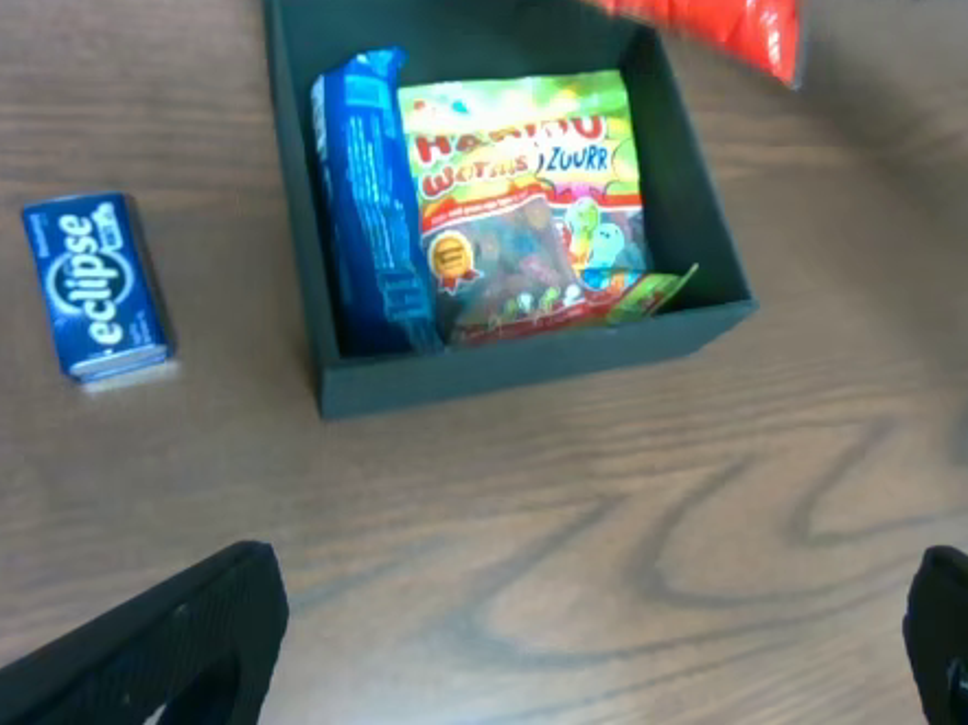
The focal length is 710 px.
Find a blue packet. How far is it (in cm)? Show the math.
Pixel: (373, 206)
Endpoints: (329, 211), (414, 199)
Apparent size = √((414 − 329)² + (211 − 199)²) = 86 px
True size ≈ 4.0 cm
Depth = focal length × true size / apparent size = 710 × 4.0 / 86 = 33.0 cm
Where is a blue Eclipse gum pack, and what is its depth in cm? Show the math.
Pixel: (86, 246)
Endpoints: (70, 198), (119, 371)
Apparent size = √((119 − 70)² + (371 − 198)²) = 180 px
True size ≈ 8.0 cm
Depth = focal length × true size / apparent size = 710 × 8.0 / 180 = 31.6 cm
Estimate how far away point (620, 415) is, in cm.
38.8
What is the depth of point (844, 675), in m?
0.378
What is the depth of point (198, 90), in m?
0.371
